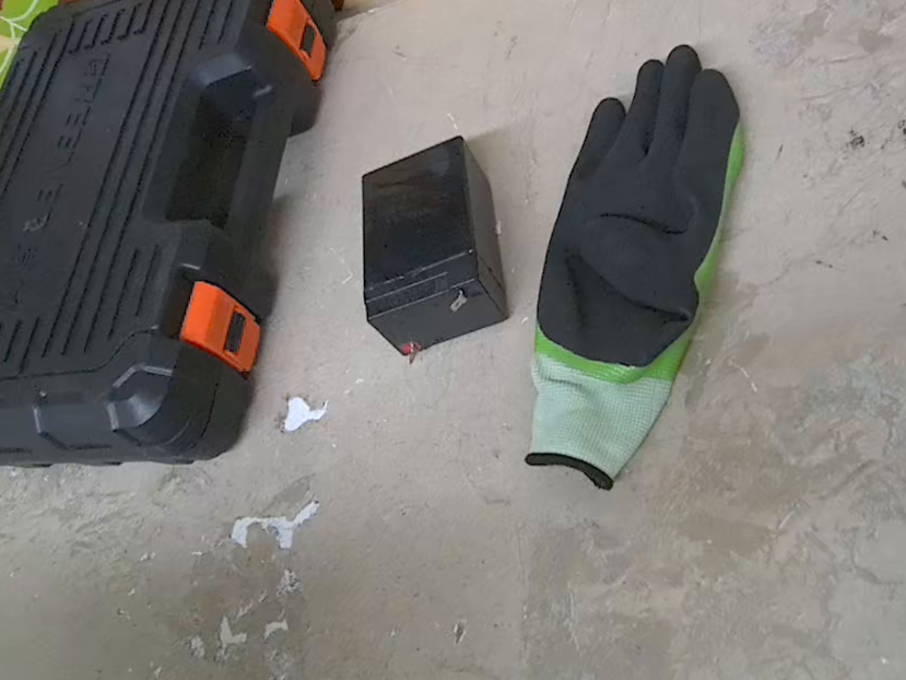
| the black-and-green glove near [639, 219] estimated length | 23.9 centimetres |
| the small black box near [428, 269] observed depth | 40.3 centimetres |
| measured depth of the black case near [152, 105] | 50.8 centimetres |
